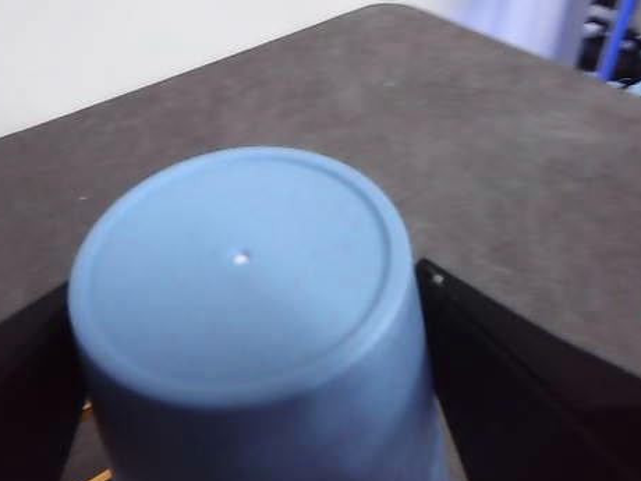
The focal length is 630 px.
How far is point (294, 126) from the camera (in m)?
0.643
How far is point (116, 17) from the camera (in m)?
0.642
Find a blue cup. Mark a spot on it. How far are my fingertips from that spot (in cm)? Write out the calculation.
Where the fingertips would meet: pixel (259, 283), depth ≈ 13.3 cm
Blue cup: pixel (247, 321), depth ≈ 9.2 cm
Ahead = object depth - fingertip depth = 9.2 - 13.3 = -4.1 cm
Right of the fingertips ≈ -0.2 cm
Down from the fingertips ≈ -0.3 cm
Total distance = sqrt(ahead^2 + right^2 + down^2) = sqrt((-4.1)^2 + (-0.2)^2 + (-0.3)^2) = 4.1 cm
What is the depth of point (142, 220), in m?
0.109
